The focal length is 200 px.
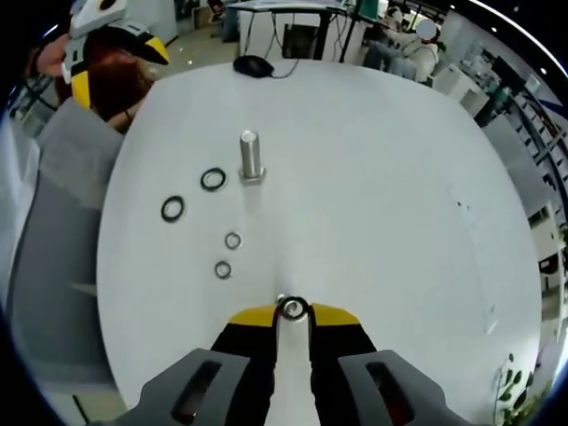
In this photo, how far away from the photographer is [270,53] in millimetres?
1529

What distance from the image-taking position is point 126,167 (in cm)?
23.9

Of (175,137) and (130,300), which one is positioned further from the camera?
(175,137)

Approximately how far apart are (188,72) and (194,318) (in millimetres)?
542

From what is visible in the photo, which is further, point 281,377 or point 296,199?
point 296,199

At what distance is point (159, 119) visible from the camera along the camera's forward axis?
287 millimetres

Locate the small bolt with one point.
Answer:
(293,309)

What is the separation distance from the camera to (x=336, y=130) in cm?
29.0

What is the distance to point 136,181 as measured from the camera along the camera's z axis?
0.750 ft

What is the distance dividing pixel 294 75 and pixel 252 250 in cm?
39.5

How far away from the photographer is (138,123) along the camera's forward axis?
284mm

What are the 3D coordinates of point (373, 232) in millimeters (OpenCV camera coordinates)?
(107, 23, 220)

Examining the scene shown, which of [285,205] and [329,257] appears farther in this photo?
[285,205]

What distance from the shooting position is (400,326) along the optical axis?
6.78 inches

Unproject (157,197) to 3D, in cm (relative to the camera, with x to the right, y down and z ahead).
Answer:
(-16.5, -2.2, 22.0)

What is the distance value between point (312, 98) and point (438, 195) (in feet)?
0.940

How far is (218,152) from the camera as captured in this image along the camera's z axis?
255mm
